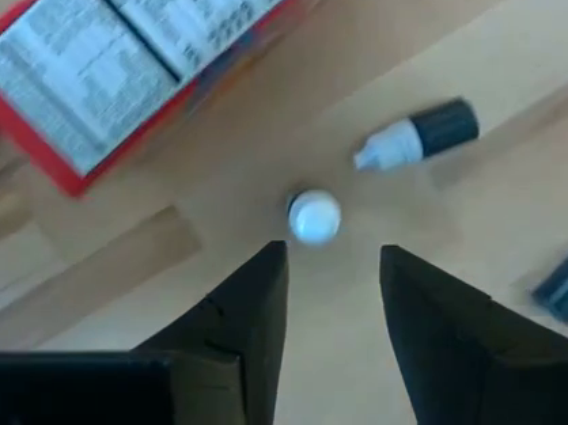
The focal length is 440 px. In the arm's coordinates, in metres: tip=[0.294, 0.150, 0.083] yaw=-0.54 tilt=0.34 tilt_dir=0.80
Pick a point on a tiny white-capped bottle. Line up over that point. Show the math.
Tiny white-capped bottle: pixel (313, 216)
Spot straight below the gripper: (313, 237)
Offset right in the picture ~ -0.001 m
Offset up in the picture ~ 0.007 m
Picture right, in the arm's axes = (cos(yaw), sin(yaw)) = (cos(-0.54), sin(-0.54)) = (0.858, -0.514)
Picture up, in the arm's axes = (-sin(yaw), cos(yaw)) = (0.514, 0.858)
Move = offset right * picture right + offset up * picture up = -0.001 * (0.858, -0.514) + 0.007 * (0.514, 0.858) = (0.003, 0.007) m
New position = tip + move = (0.294, 0.150) + (0.003, 0.007) = (0.297, 0.157) m
Length of the move = sqrt(0.003**2 + 0.007**2) = 0.008 m
Lined up before the move (within 0.02 m)? 0.008 < 0.02, so yes
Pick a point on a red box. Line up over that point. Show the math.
Red box: pixel (162, 30)
Spot straight below the gripper: (313, 237)
Offset right in the picture ~ -0.041 m
Offset up in the picture ~ 0.055 m
Picture right, in the arm's axes = (cos(yaw), sin(yaw)) = (cos(-0.54), sin(-0.54)) = (0.858, -0.514)
Picture up, in the arm's axes = (-sin(yaw), cos(yaw)) = (0.514, 0.858)
Move = offset right * picture right + offset up * picture up = -0.041 * (0.858, -0.514) + 0.055 * (0.514, 0.858) = (-0.007, 0.068) m
New position = tip + move = (0.294, 0.150) + (-0.007, 0.068) = (0.287, 0.218) m
Length of the move = sqrt((-0.007)**2 + 0.068**2) = 0.068 m
Lined up before the move (within 0.02 m)? 0.068 >= 0.02, so no
